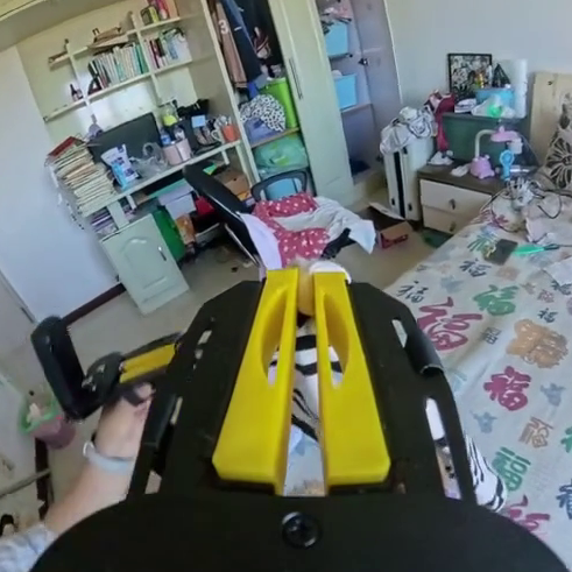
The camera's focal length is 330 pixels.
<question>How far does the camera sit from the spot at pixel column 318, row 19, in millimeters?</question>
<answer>around 1947 millimeters</answer>
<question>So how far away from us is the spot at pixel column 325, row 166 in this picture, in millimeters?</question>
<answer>around 2546 millimeters</answer>
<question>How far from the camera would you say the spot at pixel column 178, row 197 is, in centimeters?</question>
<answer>around 236.9 centimeters</answer>
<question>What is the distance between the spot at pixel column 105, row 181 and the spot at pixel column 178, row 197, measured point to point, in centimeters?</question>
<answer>around 62.9 centimeters</answer>
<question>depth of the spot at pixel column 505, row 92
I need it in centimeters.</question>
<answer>around 138.0 centimeters</answer>
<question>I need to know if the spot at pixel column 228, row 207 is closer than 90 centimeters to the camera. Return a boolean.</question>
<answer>false</answer>
